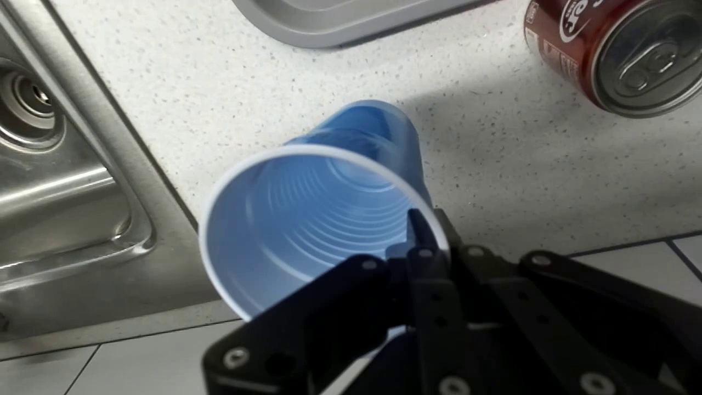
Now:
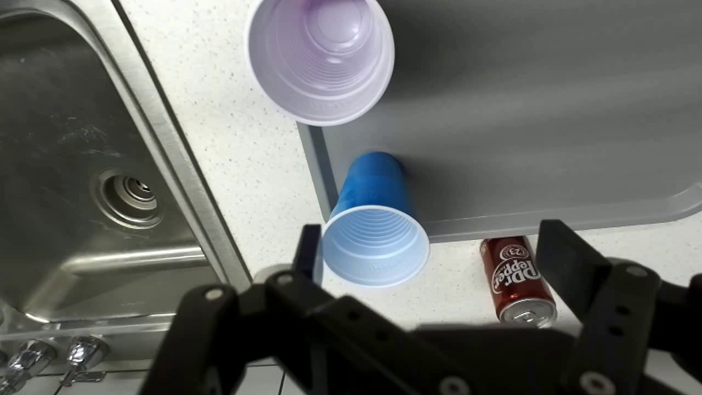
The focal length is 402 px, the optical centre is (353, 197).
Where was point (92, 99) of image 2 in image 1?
out of view
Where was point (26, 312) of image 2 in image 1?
out of view
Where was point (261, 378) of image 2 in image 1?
hidden
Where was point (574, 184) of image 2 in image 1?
out of view
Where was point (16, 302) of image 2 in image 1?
out of view
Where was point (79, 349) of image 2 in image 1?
out of view
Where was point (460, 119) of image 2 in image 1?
out of view
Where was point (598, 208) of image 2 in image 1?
out of view
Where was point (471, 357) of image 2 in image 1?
on the gripper
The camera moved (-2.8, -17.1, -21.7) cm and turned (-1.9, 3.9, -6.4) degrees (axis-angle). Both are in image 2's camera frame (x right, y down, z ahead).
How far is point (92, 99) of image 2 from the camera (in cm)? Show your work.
Same point in image 1: out of view, so can't triangulate
Depth by eye ≈ 46.3 cm
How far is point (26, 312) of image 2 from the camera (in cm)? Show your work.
Same point in image 1: out of view, so can't triangulate
Depth by eye ≈ 65.4 cm
